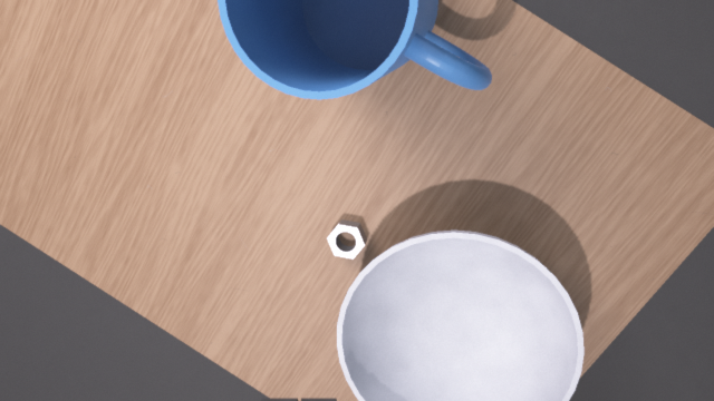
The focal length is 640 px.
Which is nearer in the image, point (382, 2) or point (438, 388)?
point (382, 2)

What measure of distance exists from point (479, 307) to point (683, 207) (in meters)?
0.12

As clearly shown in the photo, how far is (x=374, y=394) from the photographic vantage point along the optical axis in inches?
14.37

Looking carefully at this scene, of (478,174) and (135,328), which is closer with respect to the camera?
(478,174)

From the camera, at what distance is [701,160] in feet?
1.08

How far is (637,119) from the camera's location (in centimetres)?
33.0

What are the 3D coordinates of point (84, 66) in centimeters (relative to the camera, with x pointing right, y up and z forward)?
(-16.3, 8.0, 37.9)

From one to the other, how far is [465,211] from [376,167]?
0.06 m

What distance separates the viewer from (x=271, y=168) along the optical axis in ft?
1.23

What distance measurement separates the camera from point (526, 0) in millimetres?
325

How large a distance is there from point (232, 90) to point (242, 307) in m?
0.14

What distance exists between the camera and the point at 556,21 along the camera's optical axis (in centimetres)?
32.5

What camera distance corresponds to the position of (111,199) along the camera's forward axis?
0.40 m

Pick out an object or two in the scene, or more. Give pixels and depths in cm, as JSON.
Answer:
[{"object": "bowl", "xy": [459, 324], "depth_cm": 37.5}, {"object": "mug", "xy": [341, 43], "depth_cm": 34.3}, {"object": "nut", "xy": [340, 246], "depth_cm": 37.4}]

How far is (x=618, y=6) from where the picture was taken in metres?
0.32

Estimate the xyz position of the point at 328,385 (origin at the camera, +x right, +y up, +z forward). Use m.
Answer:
(-0.018, -0.119, 0.408)

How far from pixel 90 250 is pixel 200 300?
79mm

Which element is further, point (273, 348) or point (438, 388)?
point (273, 348)
